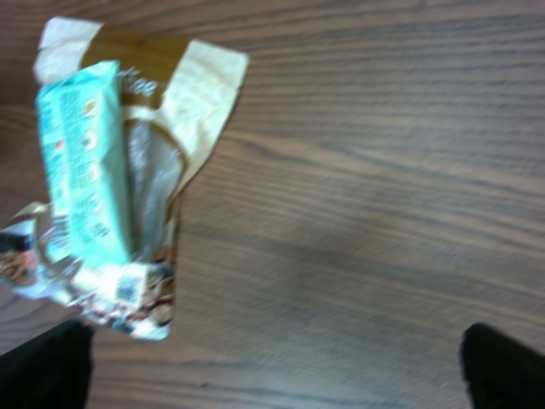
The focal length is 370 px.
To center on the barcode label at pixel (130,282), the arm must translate left.
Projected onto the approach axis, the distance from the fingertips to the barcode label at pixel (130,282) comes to 140 mm.
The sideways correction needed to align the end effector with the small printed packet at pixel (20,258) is 201 mm to the left.
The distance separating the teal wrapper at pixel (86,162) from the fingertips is 188 mm.
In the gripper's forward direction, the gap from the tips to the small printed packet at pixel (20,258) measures 161 mm.
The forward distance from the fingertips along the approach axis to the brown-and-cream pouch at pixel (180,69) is 198 mm.
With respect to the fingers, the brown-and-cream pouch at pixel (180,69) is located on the left.
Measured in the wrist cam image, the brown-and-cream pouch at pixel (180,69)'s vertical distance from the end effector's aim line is 50 mm up.
